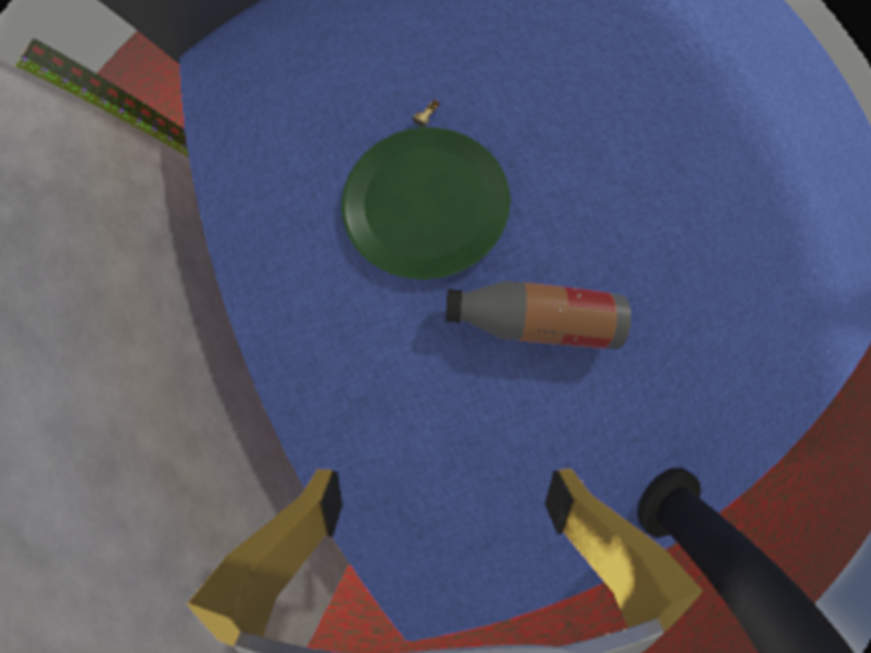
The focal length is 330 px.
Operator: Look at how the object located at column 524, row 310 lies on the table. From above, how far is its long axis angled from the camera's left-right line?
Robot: 4°
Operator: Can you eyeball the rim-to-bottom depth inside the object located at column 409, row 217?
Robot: 0.4in
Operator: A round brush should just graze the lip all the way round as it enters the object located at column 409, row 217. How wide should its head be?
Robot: 6.5in
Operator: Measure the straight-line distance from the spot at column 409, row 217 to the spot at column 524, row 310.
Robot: 5.9in
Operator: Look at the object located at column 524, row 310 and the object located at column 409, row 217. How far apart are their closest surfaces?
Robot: 0.7in
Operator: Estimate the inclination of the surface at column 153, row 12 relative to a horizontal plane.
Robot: 90°
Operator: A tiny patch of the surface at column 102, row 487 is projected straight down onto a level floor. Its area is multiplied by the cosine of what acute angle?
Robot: 90°
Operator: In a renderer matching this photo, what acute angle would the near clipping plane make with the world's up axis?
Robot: 86°
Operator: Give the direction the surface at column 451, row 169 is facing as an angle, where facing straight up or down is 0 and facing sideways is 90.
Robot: 0°
